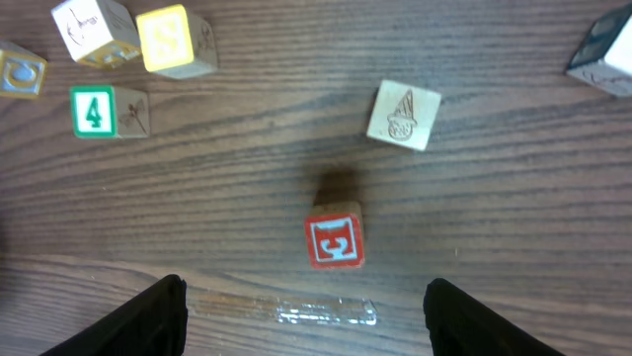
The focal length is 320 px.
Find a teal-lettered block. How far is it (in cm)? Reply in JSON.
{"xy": [111, 108], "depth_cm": 18.8}
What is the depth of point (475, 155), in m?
0.18
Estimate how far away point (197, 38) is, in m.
0.18
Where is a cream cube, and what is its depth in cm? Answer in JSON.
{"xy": [407, 104], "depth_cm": 15.7}
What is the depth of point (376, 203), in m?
0.20
